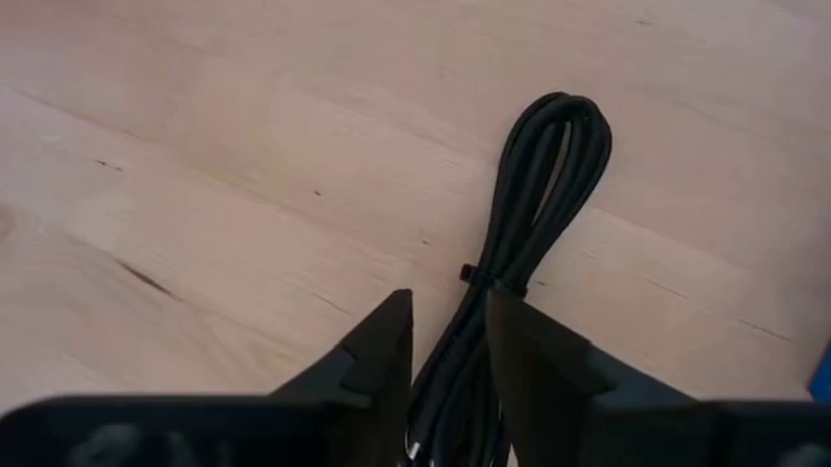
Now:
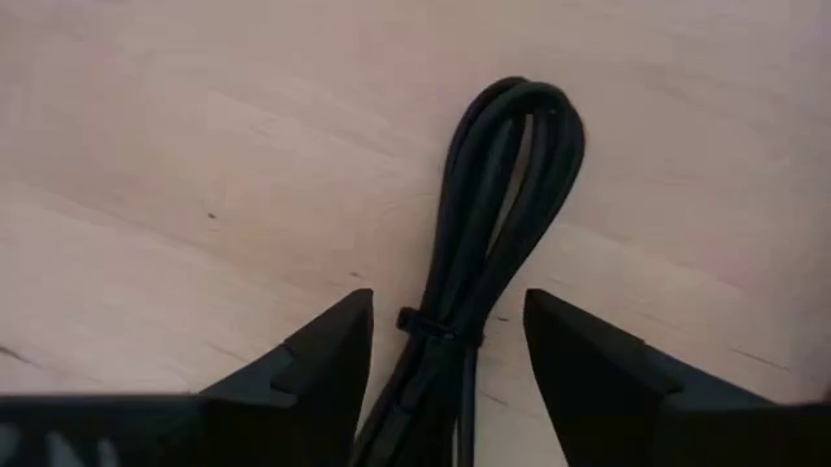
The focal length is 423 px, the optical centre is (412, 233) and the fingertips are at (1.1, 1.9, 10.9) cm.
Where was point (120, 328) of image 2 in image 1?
[244, 277]
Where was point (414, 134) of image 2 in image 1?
[476, 136]
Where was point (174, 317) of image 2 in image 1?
[286, 270]
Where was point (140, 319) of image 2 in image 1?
[260, 271]
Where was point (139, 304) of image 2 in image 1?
[259, 259]
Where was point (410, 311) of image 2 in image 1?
[471, 267]
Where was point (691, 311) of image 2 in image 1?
[698, 285]
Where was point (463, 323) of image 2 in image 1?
[512, 277]
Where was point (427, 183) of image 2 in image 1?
[485, 173]
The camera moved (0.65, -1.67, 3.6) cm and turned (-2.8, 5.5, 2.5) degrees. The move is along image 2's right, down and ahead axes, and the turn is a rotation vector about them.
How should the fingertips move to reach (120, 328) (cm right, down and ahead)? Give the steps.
Same point in image 1: (244, 277)
Lens distortion: small
Corrected for the turn = (244, 277) rotated by (2.8, -5.5, -2.5) degrees = (198, 266)
Disparity in x = 198 - 120 = 78 px
Pixels from centre = 198 - 412 = -214 px
Depth = (focal length * move right - pixels from centre * move ahead) / disparity = (423 * 0.65 - (-214) * 3.6) / 78 = (274.95 - (-770.4)) / 78 = 1045.35 / 78 = 13.4 cm
Right of the camera = (x - centre x) * depth / focal length = (120 - 412) * 13.4 / 423 = -9.3 cm
Down from the camera = (y - centre y) * depth / focal length = (328 - 233) * 13.4 / 423 = 3.0 cm
Offset = (right, down, depth) - fingertips = (-9.3, 3.0, 13.4) - (1.1, 1.9, 10.9) = (-10.4, 1.1, 2.5) cm
Between the fingers? no
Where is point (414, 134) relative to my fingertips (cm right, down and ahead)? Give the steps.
Same point in image 1: (476, 136)
Lens distortion: small
Corrected for the turn = (476, 136) rotated by (2.8, -5.5, -2.5) degrees = (431, 113)
Disparity in y = 113 - 134 = -21 px
Pixels from centre = 113 - 233 = -120 px
Depth = (focal length * move down - pixels from centre * move ahead) / disparity = (423 * (-1.67) - (-120) * 3.6) / (-21) = (-706.41 - (-432)) / (-21) = -274.41 / (-21) = 13.1 cm
Right of the camera = (x - centre x) * depth / focal length = (414 - 412) * 13.1 / 423 = 0.1 cm
Down from the camera = (y - centre y) * depth / focal length = (134 - 233) * 13.1 / 423 = -3.1 cm
Offset = (right, down, depth) - fingertips = (0.1, -3.1, 13.1) - (1.1, 1.9, 10.9) = (-1.0, -5.0, 2.2) cm
Between the fingers? no
